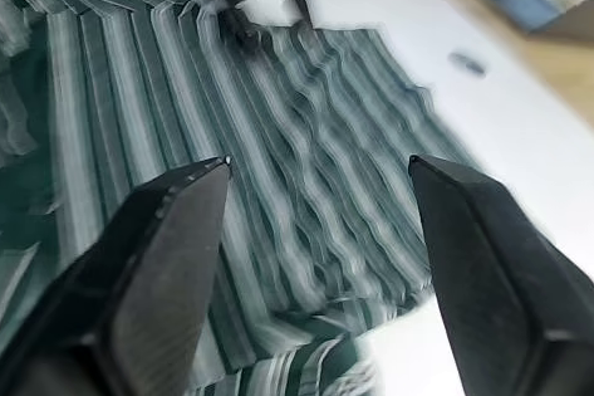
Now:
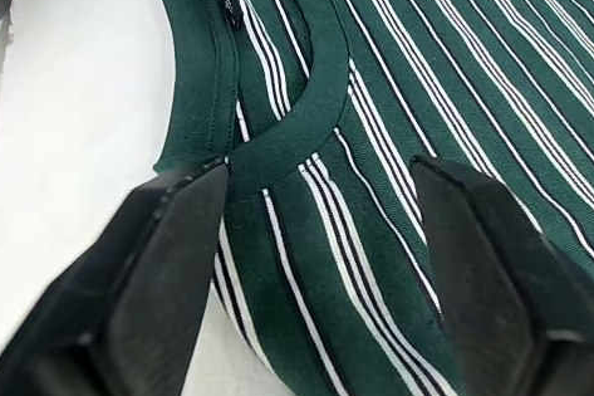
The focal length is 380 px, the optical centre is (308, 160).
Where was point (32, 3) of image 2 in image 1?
out of view
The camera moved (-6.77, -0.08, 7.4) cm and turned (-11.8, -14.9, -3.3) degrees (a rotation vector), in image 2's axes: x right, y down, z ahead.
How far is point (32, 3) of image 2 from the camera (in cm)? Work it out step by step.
In image 1: out of view, so can't triangulate
Depth by eye ≈ 16.5 cm
